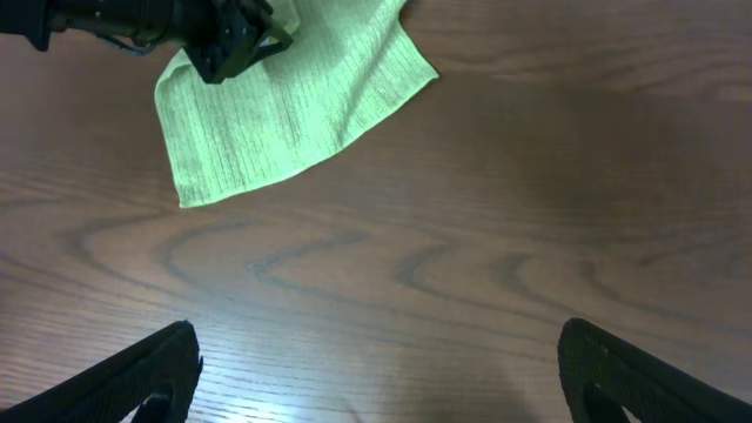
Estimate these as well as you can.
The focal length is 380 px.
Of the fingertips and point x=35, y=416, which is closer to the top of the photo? The fingertips are closer to the top edge than point x=35, y=416.
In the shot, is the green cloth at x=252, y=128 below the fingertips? No.
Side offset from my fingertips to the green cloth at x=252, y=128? It's 126 mm to the left.
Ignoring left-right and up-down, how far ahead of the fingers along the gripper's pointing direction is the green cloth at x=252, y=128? Looks like 319 mm.
